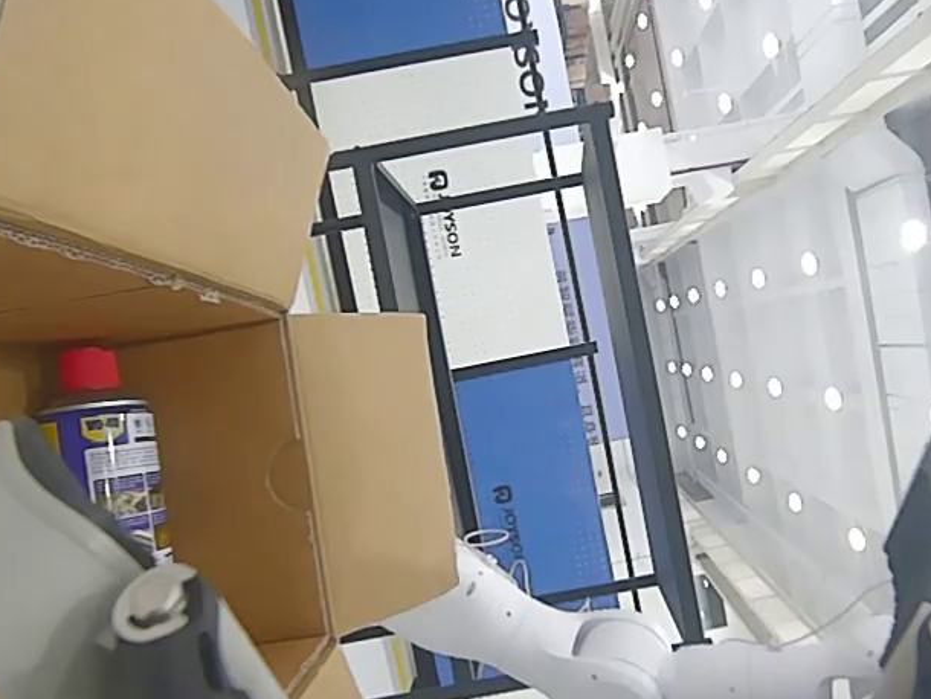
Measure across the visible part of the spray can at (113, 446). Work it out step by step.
Real span ≈ 12.2 cm
Endpoints: (58, 362), (167, 528)
Span in the image = sqrt((167 - 58)^2 + (528 - 362)^2) = 199 px
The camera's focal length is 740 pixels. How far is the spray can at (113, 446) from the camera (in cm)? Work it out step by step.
Distance = focal length * real span / span in the image = 740 * 12.2 / 199 = 45.4 cm
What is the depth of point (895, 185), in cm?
490.7
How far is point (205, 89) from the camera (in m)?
0.310
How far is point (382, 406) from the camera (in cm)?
55.0
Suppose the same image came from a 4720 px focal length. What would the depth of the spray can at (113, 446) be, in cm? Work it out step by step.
Distance = focal length * real span / span in the image = 4720 * 12.2 / 199 = 289.4 cm
